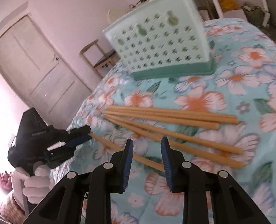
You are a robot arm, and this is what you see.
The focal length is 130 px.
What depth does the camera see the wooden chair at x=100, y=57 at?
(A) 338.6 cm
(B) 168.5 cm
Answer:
B
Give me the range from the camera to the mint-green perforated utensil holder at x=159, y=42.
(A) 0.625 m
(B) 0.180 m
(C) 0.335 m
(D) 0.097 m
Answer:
B
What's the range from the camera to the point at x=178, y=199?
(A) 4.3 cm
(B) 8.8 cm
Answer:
B
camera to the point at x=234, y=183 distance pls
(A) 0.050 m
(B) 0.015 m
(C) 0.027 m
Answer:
A
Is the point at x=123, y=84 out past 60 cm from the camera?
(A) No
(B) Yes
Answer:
A
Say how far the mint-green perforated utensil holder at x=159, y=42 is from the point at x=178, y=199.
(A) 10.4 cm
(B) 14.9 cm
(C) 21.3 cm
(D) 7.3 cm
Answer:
C
